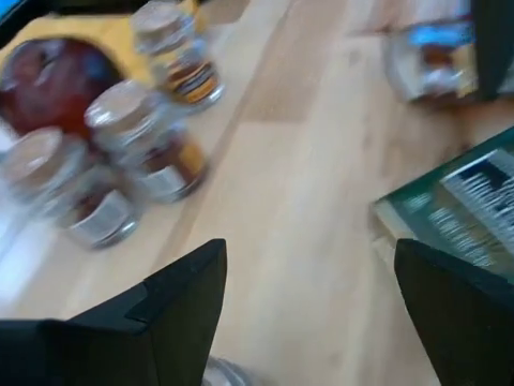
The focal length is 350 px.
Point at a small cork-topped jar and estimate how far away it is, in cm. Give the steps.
Location: (71, 189)
Opposite edges: (53, 218), (93, 158)
Apparent span = √((93 - 53)² + (218 - 158)²) = 72 px
Actual span ≈ 3.3 cm
Depth = focal length · actual span / apparent span = 350 · 3.3 / 72 = 16.0 cm
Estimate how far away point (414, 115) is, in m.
0.187
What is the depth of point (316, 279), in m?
0.151
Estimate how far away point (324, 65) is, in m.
0.227
